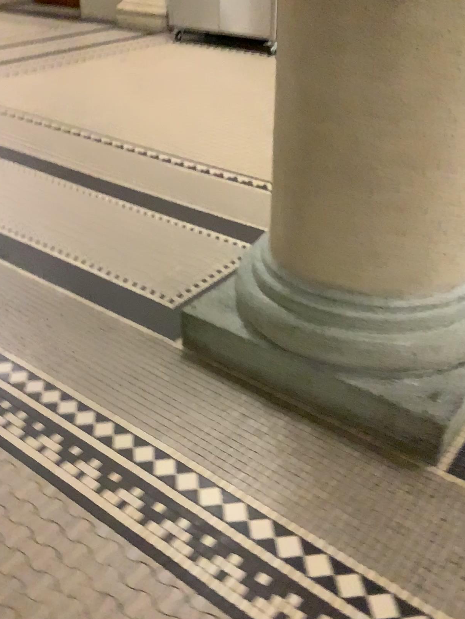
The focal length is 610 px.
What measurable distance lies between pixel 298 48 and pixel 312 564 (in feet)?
3.17

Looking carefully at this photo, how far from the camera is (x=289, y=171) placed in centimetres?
135

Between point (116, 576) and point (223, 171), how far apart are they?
2.04 metres

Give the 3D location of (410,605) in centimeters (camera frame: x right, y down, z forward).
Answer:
(30, 49, 102)

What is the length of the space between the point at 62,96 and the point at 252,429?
328cm

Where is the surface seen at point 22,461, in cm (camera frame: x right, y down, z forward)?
(-44, 32, 129)

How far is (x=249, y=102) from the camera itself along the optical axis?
383 cm

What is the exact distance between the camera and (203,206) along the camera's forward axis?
2452 mm

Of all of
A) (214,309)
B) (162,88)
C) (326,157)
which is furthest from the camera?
(162,88)

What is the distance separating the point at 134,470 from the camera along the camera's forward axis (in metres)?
1.27

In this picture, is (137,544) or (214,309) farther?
(214,309)

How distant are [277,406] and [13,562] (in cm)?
65

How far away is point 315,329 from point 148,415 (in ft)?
1.42

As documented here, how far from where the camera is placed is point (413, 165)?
1.19m

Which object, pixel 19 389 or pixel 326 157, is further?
pixel 19 389

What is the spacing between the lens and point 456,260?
1.34m

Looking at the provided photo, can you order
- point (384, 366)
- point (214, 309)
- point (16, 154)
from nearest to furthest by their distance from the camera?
1. point (384, 366)
2. point (214, 309)
3. point (16, 154)

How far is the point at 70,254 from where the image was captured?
210cm

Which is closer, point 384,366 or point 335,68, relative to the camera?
point 335,68

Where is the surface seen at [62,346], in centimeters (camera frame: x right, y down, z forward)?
(-46, 10, 164)

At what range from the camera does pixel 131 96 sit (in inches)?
156

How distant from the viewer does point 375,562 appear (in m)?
1.09

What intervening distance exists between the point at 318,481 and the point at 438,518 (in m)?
0.24
